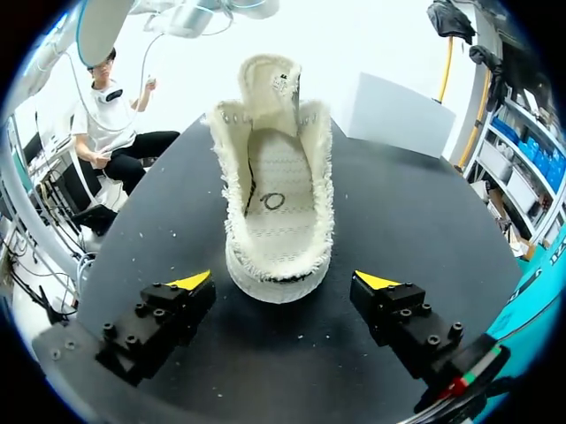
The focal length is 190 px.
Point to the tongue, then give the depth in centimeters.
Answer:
(270,84), 14.6 centimeters

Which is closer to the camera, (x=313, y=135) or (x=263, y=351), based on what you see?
(x=263, y=351)

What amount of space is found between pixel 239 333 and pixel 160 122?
6.046 feet

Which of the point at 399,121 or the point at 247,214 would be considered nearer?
the point at 247,214

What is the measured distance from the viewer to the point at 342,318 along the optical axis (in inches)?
4.33

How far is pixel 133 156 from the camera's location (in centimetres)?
91.9

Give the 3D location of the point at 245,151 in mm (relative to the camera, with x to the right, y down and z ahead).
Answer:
(-39, -59, 176)

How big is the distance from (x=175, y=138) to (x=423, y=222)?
1.301 meters

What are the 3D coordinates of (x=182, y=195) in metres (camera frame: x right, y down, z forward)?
(-0.117, -0.017, 0.190)

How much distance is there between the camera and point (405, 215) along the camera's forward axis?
19.0 cm

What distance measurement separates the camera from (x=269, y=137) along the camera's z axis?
0.183 metres

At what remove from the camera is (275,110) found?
163 mm

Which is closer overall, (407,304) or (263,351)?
(407,304)

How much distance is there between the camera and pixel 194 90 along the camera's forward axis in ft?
3.778

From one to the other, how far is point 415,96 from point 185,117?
5.413 feet

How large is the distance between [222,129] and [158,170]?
17.7cm

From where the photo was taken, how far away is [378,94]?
267 mm

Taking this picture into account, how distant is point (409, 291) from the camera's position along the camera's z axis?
0.063 metres
